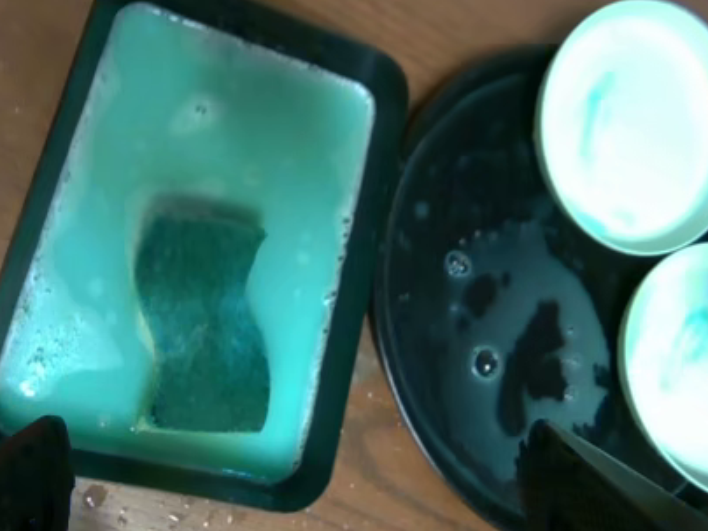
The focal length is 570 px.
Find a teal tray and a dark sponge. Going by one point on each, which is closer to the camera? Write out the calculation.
Teal tray: pixel (240, 27), depth ~ 34.2 cm
Dark sponge: pixel (202, 321), depth ~ 30.8 cm
Comparison: 30.8 < 34.2
Answer: dark sponge
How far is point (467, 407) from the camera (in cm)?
37.2
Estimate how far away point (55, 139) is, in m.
0.313
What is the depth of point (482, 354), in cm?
38.0
